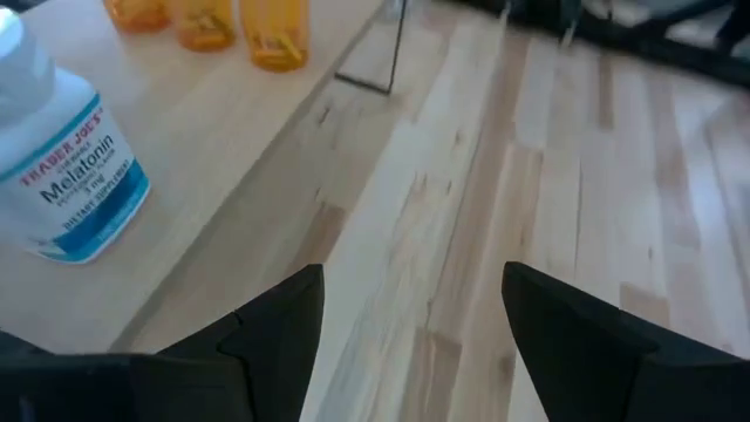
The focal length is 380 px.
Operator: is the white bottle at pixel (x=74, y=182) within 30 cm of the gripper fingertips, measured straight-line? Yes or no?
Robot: yes
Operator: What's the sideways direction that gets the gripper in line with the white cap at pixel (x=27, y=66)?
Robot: left
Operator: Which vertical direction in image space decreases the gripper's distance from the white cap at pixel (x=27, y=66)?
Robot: up
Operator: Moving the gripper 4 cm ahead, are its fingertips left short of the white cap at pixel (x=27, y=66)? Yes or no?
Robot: no
